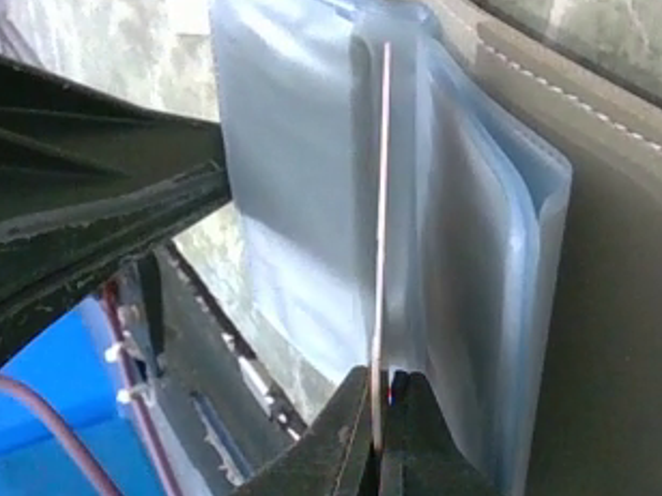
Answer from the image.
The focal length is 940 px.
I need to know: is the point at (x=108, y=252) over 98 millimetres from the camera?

Yes

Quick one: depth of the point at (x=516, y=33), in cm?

13 centimetres

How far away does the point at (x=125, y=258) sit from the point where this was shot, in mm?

218 millimetres

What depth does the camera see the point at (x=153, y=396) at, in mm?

524 millimetres

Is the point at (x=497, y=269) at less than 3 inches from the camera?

No

